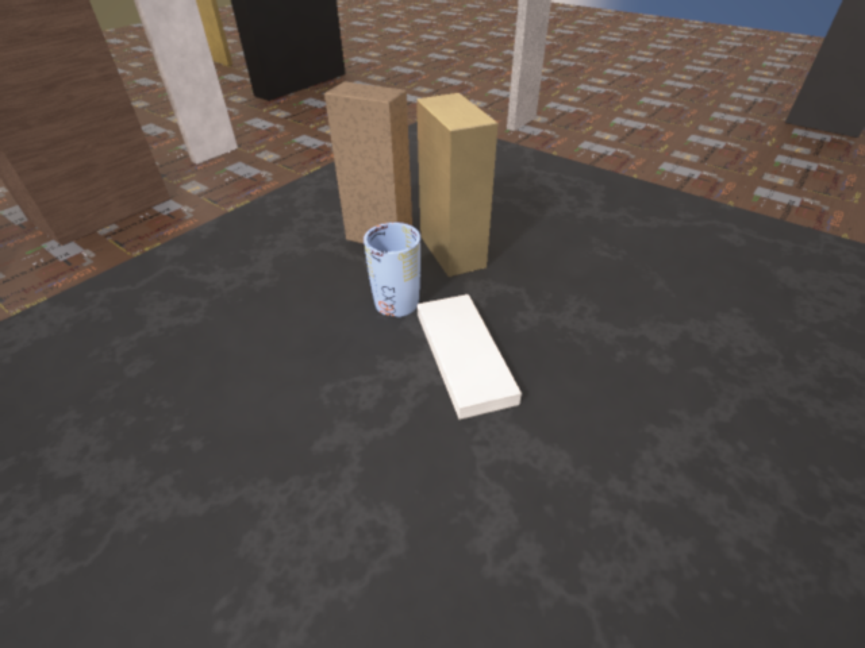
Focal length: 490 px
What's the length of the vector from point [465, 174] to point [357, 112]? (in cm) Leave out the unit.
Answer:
10.8
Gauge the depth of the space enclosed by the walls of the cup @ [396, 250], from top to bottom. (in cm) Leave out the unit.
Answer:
6.5
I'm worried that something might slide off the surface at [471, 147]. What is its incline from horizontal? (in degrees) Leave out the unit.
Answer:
90
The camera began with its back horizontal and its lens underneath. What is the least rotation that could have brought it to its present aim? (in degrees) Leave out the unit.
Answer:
47
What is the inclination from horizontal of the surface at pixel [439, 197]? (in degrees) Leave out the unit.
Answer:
90
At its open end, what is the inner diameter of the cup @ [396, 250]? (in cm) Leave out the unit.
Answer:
4.1
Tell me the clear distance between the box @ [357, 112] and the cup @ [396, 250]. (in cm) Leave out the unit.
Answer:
5.6
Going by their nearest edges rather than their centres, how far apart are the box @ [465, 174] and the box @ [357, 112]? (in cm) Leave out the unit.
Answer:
0.9
